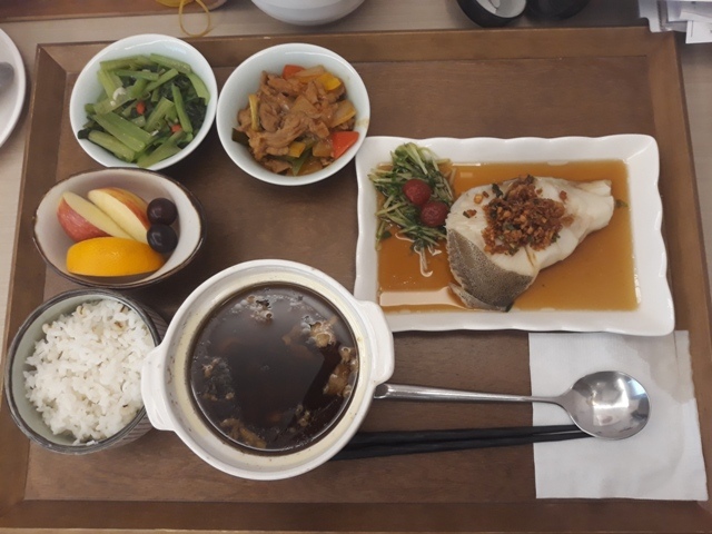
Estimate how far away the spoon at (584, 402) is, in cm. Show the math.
Edge pixels: (373, 396), (649, 396)
Physical span across the line of sight ≈ 20.3 cm
Span in the image = 649 − 373 = 276 px
Focal length ≈ 560 px
Distance = focal length × physical span ÷ span in the image = 560 × 20.3 ÷ 276 = 41.2 cm
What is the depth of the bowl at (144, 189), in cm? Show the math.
Edge pixels: (33, 230), (204, 230)
Physical span across the line of sight ≈ 13.2 cm
Span in the image = 204 − 33 = 171 px
Distance = focal length × physical span ÷ span in the image = 560 × 13.2 ÷ 171 = 43.2 cm
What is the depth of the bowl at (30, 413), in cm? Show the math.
Edge pixels: (84, 290), (84, 453)
Physical span across the line of sight ≈ 11.8 cm
Span in the image = 453 − 290 = 163 px
Distance = focal length × physical span ÷ span in the image = 560 × 11.8 ÷ 163 = 40.5 cm
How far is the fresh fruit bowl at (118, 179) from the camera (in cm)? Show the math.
Edge pixels: (33, 230), (204, 231)
Physical span across the line of sight ≈ 13.2 cm
Span in the image = √((204 − 33)² + (231 − 230)²) = 171 px
Distance = focal length × physical span ÷ span in the image = 560 × 13.2 ÷ 171 = 43.2 cm
